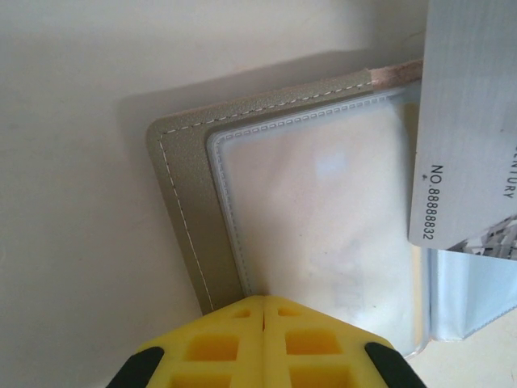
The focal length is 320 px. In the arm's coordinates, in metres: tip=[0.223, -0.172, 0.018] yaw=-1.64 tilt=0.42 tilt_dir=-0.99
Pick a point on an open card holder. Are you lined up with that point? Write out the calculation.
Open card holder: pixel (194, 211)
Spot straight below the gripper: (258, 302)
Error right in the image ≈ -0.018 m
Error up in the image ≈ 0.032 m
Image right, in the arm's axes = (cos(yaw), sin(yaw)) = (cos(-1.64), sin(-1.64)) = (-0.069, -0.998)
Image up, in the arm's axes = (-sin(yaw), cos(yaw)) = (0.998, -0.069)
Move = error right · image right + error up · image up = -0.018 · (-0.069, -0.998) + 0.032 · (0.998, -0.069) = (0.033, 0.016) m
Target = tip + move = (0.223, -0.172) + (0.033, 0.016) = (0.256, -0.156) m
Distance to move = √(0.033² + 0.016²) = 0.037 m
Lined up (within 0.02 m)? 0.037 ≥ 0.02, so no
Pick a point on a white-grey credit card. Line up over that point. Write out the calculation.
White-grey credit card: pixel (472, 113)
Spot straight below the gripper: (258, 302)
Error right in the image ≈ 0.047 m
Error up in the image ≈ 0.055 m
Image right, in the arm's axes = (cos(yaw), sin(yaw)) = (cos(-1.64), sin(-1.64)) = (-0.069, -0.998)
Image up, in the arm's axes = (-sin(yaw), cos(yaw)) = (0.998, -0.069)
Move = error right · image right + error up · image up = 0.047 · (-0.069, -0.998) + 0.055 · (0.998, -0.069) = (0.052, -0.051) m
Target = tip + move = (0.223, -0.172) + (0.052, -0.051) = (0.275, -0.223) m
Distance to move = √(0.052² + (-0.051)²) = 0.073 m
Lined up before moving (within 0.02 m)? 0.073 ≥ 0.02, so no
